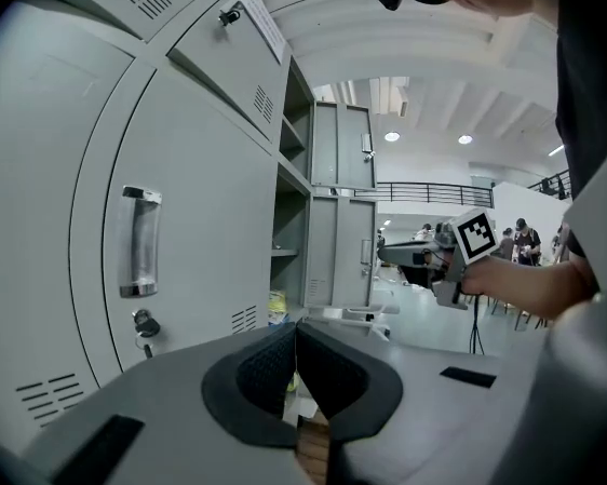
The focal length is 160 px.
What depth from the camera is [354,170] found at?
0.611 m

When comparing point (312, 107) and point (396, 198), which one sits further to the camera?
point (396, 198)

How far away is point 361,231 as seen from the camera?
1.973 feet

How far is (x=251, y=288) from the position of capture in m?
0.294

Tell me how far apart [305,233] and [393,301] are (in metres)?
1.101

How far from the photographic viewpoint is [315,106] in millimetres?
610

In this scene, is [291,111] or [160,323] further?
[291,111]

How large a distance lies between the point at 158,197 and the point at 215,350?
0.547 feet

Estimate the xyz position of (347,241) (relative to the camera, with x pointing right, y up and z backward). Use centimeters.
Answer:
(16.3, 0.4, -59.9)

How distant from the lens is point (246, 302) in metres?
0.283

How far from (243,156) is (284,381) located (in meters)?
0.310

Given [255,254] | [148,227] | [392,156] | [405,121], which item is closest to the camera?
[148,227]

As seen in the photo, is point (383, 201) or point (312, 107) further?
point (383, 201)

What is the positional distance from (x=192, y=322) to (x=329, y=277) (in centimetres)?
49.0

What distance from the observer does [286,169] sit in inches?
15.89

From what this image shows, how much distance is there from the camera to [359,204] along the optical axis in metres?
0.601

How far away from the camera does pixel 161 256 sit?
14.2 cm

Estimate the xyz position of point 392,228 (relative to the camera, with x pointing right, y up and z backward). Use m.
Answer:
(3.500, 0.564, -6.004)

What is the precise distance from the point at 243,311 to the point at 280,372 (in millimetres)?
222

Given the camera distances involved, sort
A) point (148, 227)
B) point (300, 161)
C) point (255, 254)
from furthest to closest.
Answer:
point (300, 161), point (255, 254), point (148, 227)

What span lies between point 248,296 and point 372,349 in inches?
10.35

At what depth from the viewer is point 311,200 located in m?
0.593

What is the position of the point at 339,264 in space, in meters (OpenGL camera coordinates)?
(0.135, -0.080, -0.596)
